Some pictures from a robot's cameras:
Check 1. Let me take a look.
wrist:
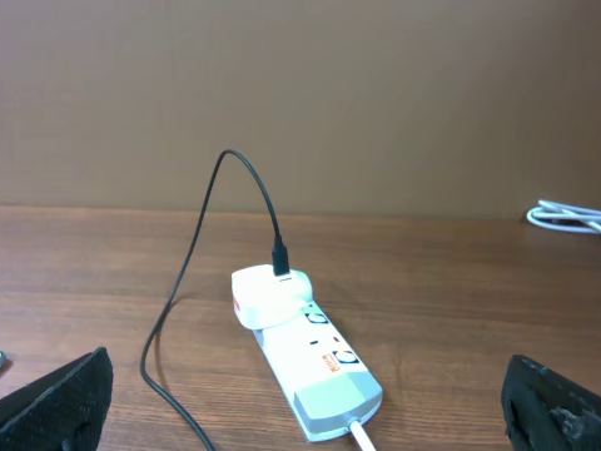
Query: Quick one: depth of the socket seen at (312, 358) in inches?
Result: Approximately 12.7 inches.
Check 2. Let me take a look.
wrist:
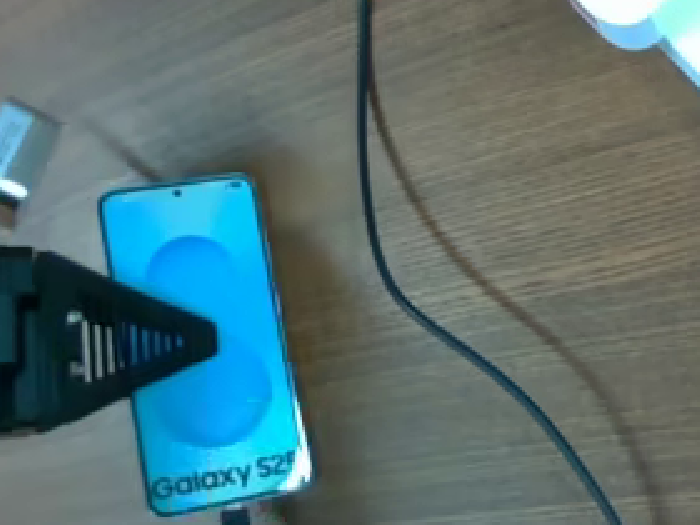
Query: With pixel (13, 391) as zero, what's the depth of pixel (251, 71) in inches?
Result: Roughly 3.8 inches farther from the camera.
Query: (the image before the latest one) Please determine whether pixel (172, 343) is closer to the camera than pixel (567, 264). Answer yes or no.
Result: Yes
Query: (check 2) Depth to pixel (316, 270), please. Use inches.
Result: Approximately 14.6 inches.
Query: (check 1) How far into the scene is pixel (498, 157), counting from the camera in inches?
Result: Around 23.5 inches.
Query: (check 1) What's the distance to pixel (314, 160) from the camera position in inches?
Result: Pixel (314, 160) sits about 24.4 inches away.
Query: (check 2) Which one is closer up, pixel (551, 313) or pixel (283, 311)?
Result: Pixel (551, 313), I think.
